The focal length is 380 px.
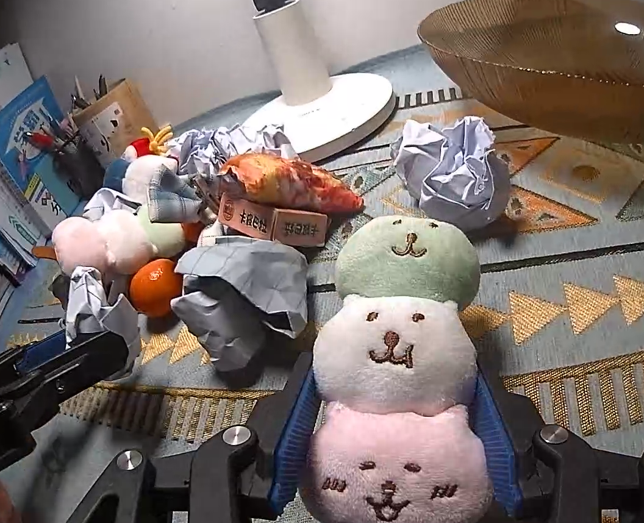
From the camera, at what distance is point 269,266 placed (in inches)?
6.94

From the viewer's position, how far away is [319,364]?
0.352 ft

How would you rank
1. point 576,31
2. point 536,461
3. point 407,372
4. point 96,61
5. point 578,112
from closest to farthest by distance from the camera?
point 536,461 < point 407,372 < point 578,112 < point 576,31 < point 96,61

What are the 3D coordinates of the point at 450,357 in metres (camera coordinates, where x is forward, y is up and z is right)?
(0.097, -0.027, 0.035)

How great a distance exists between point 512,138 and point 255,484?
0.26 m

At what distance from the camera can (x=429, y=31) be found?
0.838 ft

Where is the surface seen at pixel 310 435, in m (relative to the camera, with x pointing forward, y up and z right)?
(0.096, -0.047, -0.005)

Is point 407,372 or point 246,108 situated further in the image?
point 246,108

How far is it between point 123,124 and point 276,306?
383 millimetres

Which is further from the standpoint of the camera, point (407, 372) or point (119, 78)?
point (119, 78)

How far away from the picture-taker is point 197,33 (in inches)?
14.94

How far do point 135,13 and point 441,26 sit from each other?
0.38 meters

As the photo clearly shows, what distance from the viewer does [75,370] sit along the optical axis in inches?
5.09

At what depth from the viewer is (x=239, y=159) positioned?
8.12 inches

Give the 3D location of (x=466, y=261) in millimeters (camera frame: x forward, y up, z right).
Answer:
(121, 0, 49)

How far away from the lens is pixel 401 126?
0.29 m

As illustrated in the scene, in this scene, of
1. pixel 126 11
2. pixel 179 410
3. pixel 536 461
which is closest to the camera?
pixel 536 461

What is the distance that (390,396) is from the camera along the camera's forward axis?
0.09 m

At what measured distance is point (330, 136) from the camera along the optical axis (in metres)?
0.28

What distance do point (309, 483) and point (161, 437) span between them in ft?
0.43

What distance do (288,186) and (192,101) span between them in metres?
0.35

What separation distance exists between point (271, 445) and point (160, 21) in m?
0.49

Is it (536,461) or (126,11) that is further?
(126,11)
